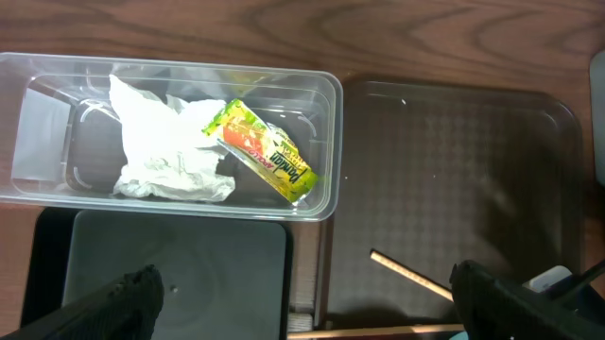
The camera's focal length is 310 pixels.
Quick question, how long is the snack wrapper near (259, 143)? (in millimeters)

I'd guess 132 mm.

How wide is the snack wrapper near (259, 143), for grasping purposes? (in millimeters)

I'd estimate 57 mm.

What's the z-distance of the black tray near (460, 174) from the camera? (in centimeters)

I'd estimate 37 cm.

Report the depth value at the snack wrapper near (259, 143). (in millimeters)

Approximately 349 mm.

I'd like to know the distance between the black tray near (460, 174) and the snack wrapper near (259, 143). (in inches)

Best guess: 10 in.

